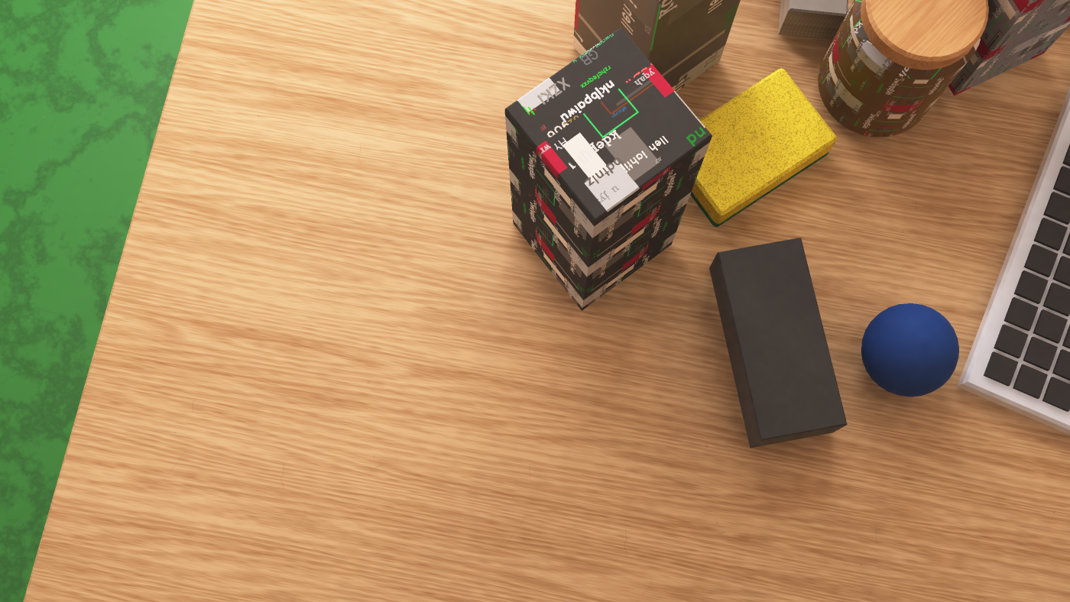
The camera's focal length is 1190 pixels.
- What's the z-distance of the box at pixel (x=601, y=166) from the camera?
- Looks like 582 mm.
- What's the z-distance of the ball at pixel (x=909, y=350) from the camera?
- Looks like 698 mm.
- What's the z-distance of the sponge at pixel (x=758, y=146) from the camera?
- Looks like 758 mm.
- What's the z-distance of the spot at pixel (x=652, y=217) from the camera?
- Looks like 658 mm.
